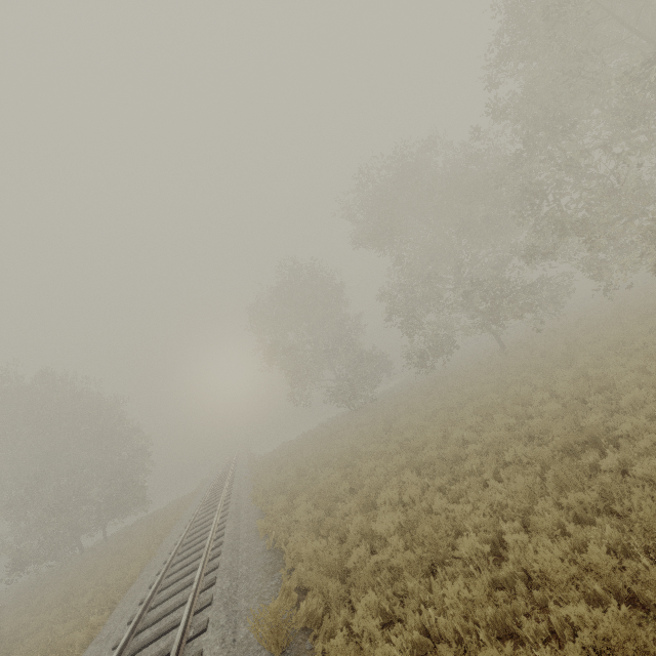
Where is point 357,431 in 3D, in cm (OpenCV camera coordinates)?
(196, 693, 2206)

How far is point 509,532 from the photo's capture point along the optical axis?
546cm

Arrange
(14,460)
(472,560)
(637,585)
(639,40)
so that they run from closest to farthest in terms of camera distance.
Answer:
(637,585) < (472,560) < (639,40) < (14,460)

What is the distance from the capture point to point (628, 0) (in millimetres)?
14180

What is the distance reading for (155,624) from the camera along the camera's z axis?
26.4ft

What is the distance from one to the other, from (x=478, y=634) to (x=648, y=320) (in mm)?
15618

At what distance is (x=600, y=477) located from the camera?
584cm

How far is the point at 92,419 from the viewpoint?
3084 centimetres

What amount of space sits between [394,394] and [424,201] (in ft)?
57.2

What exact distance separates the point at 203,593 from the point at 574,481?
8.98 meters

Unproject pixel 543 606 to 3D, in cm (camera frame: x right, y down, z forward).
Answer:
(296, 382, 450)

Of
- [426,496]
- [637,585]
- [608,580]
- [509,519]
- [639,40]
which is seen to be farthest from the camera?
[639,40]

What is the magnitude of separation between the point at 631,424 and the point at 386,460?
759 cm

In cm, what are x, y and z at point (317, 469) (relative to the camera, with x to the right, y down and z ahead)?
(-60, 789, 1823)

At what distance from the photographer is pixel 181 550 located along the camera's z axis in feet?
43.3

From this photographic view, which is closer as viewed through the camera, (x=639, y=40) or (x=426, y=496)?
(x=426, y=496)

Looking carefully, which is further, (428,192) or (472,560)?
(428,192)

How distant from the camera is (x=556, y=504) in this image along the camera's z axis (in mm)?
5883

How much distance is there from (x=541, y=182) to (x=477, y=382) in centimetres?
1068

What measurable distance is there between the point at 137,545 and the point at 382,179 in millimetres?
30102

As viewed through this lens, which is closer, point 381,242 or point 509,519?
point 509,519

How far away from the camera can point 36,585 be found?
23.2m
